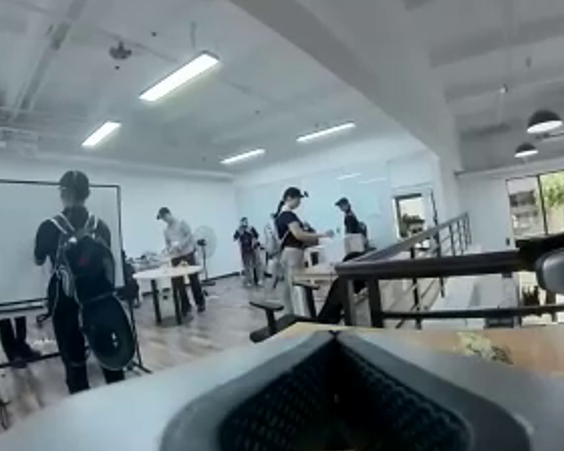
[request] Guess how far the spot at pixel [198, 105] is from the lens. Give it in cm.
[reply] Estimated at 552.6 centimetres.
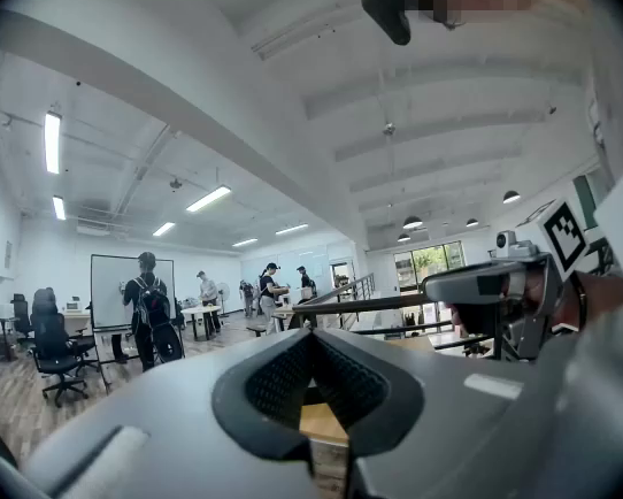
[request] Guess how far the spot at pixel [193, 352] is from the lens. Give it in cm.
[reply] Estimated at 276.9 centimetres.
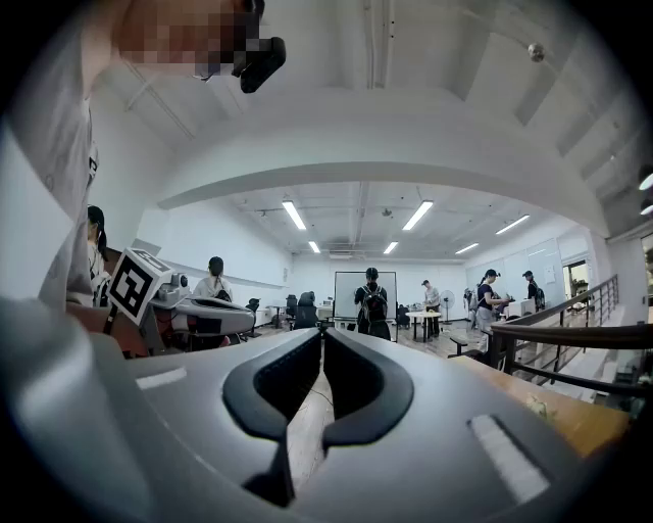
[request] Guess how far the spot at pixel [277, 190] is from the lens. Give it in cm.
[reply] Estimated at 325.9 centimetres.
